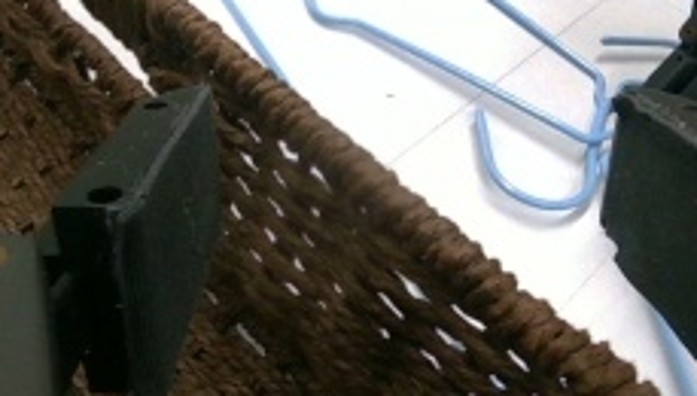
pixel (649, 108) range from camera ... 103 mm.
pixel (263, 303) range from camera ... 189 mm.
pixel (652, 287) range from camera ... 100 mm.
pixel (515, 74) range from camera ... 320 mm.
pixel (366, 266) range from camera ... 143 mm.
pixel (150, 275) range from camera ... 83 mm.
